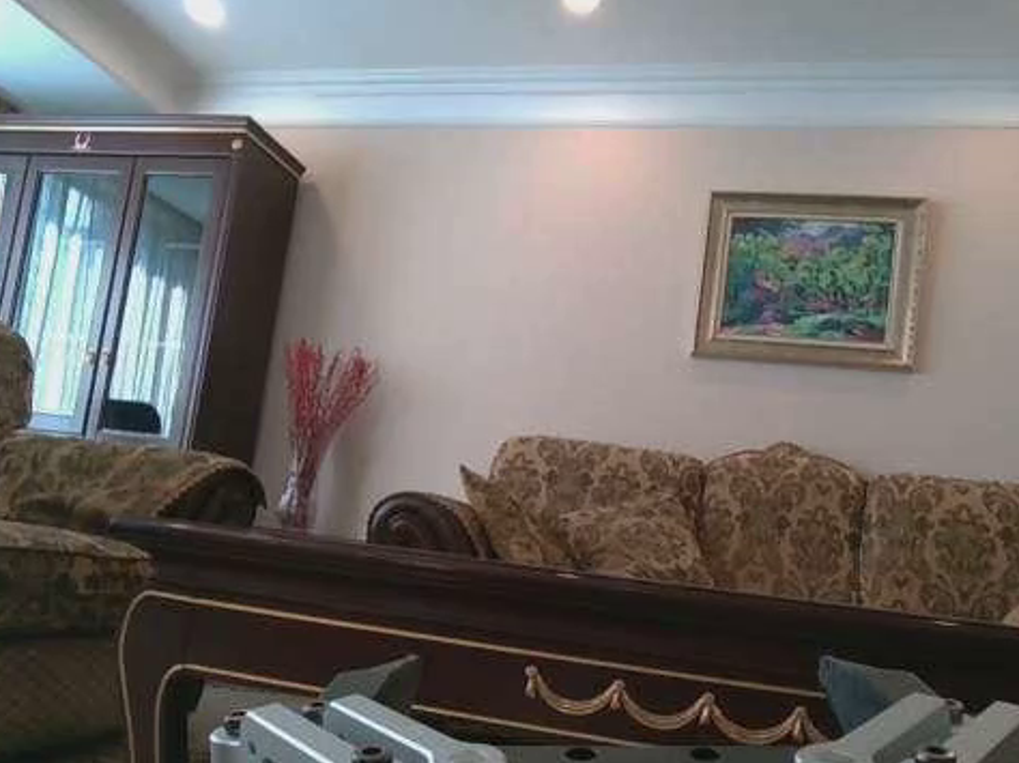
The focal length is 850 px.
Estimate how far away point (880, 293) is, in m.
3.13
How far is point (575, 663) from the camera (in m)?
1.06
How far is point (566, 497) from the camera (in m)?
2.95
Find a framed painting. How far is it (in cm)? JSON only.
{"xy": [813, 276], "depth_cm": 319.5}
